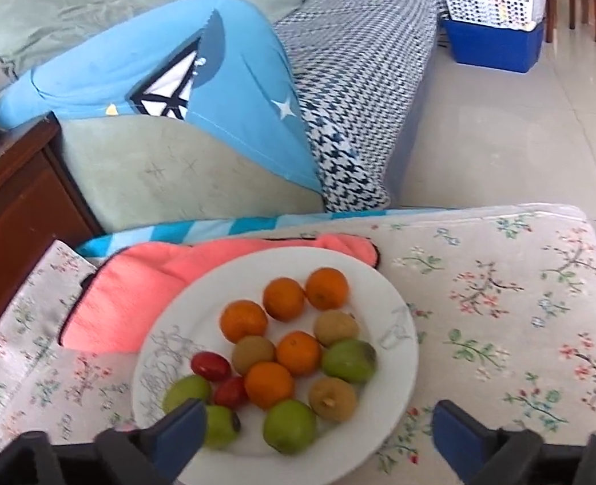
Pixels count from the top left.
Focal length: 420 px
The distance from the camera to the surface at (322, 32) is 890 mm.
The camera sees the surface at (208, 121) at a depth of 395 mm.
Compared with the surface at (585, 432), the surface at (174, 59) is farther from the lens by 170 mm.
The depth offset of the surface at (309, 64) relative to the surface at (420, 242) is 296 mm.
Judging by eye, the surface at (584, 278) is 276 mm from the camera.
The direct distance between the surface at (208, 121) and the surface at (420, 242) works out to 227 mm.
